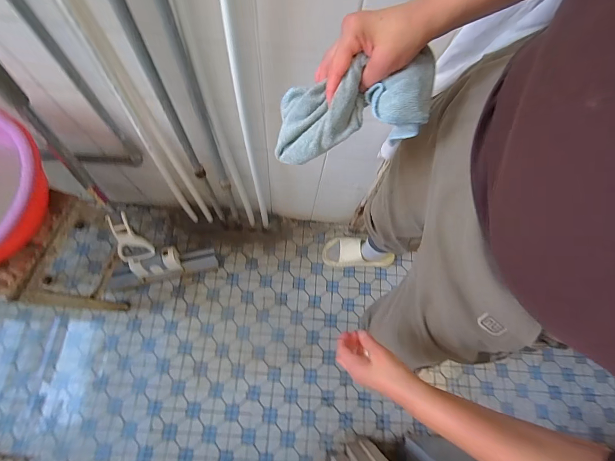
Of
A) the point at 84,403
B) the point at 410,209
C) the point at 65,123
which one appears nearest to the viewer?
the point at 410,209

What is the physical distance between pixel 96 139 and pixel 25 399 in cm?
92.7

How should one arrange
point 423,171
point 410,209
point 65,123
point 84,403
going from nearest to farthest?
point 423,171 → point 410,209 → point 65,123 → point 84,403

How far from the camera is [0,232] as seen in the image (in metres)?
0.55

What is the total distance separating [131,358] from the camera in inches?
41.64

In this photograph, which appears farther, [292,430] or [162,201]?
[162,201]

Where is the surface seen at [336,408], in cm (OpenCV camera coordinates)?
(10.1, 60.8, 105.6)

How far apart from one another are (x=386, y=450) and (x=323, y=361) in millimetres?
343

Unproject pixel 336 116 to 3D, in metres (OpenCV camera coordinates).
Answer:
(0.033, -0.129, 0.350)

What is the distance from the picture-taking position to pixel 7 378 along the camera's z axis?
1.05 meters

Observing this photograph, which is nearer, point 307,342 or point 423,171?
point 423,171

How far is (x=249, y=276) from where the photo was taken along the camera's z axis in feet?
3.83

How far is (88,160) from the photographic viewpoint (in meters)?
0.85

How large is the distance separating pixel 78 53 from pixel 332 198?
0.72 metres

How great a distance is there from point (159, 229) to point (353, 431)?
100.2 centimetres

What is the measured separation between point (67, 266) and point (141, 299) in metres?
0.30

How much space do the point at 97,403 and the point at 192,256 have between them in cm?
56.9

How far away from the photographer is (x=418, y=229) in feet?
2.11

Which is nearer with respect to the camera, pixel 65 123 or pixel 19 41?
pixel 19 41

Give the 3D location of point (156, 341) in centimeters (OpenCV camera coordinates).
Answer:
(-52.1, 38.5, 107.0)

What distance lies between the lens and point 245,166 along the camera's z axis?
2.856 feet

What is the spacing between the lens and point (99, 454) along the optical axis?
99.0 cm

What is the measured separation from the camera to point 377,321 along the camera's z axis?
2.171ft
